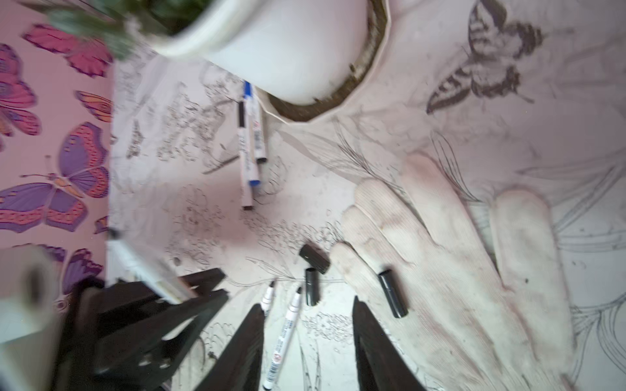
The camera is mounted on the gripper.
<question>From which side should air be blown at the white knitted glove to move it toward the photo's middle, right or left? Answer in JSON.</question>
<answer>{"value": "right"}</answer>
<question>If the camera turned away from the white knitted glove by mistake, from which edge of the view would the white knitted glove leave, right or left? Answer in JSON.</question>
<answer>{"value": "right"}</answer>
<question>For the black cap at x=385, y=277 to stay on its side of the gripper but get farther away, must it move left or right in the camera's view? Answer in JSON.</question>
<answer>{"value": "right"}</answer>
